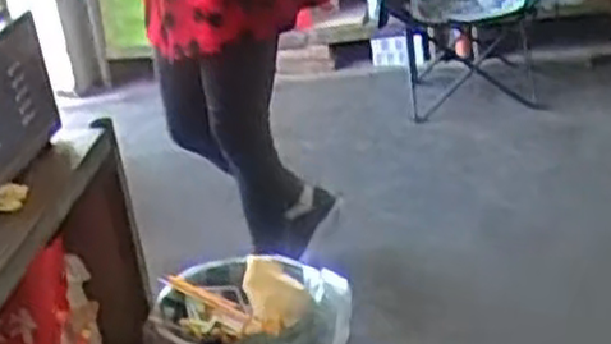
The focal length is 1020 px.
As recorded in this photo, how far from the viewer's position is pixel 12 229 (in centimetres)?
140.6

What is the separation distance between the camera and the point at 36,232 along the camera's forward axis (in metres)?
1.433

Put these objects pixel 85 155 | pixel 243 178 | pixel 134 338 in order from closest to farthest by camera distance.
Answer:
pixel 85 155
pixel 134 338
pixel 243 178

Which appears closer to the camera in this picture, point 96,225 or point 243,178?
point 96,225

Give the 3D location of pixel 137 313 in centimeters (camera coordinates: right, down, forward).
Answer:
(-29.8, 25.3, 184.6)

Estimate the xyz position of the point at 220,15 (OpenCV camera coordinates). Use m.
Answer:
(-0.151, -0.279, 1.838)

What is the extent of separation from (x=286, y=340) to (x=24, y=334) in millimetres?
415

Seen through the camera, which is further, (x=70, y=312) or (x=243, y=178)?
(x=243, y=178)

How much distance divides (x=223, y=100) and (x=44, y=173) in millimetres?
571

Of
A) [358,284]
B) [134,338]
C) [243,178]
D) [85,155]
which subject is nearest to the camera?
[85,155]

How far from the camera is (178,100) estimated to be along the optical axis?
6.993ft

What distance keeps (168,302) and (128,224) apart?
155mm

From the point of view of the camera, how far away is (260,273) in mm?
1818

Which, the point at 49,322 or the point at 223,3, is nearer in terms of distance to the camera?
the point at 49,322

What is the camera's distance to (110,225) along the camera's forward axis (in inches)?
69.76

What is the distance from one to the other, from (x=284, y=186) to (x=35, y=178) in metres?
0.894

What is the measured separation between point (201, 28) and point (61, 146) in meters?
0.405

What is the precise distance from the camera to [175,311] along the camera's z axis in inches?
71.20

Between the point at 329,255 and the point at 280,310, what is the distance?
0.766 m

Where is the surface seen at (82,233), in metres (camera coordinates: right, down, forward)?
(-0.377, 0.104, 1.767)

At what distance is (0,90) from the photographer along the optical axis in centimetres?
144.3

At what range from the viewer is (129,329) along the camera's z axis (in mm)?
1853

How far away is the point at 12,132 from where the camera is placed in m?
1.457
